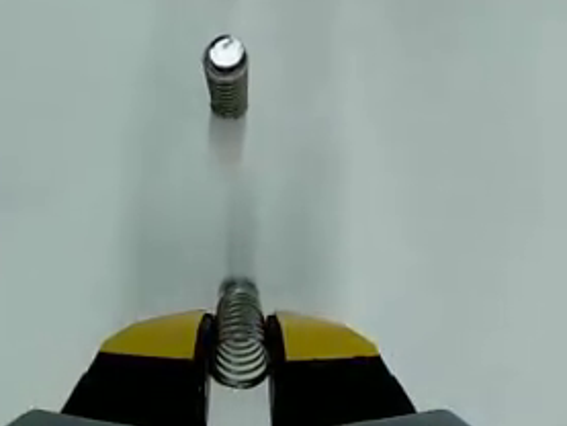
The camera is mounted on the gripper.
Between point (201, 361) and point (148, 166), the lens is nearest to point (201, 361).
Point (166, 44) and point (500, 164) are 0.18 metres apart.
Point (172, 97) and point (437, 359) are 0.18 metres apart.
From the viewpoint of this photo, point (437, 359) is 0.19 metres away.
The distance between the camera and point (172, 97) comes out to 0.19 metres.
Point (148, 166) lies at a distance from point (248, 220) of about 0.05 metres.
In this image, the depth of point (166, 44) is roughly 0.19 metres.
The depth of point (500, 164) is 0.20 metres.
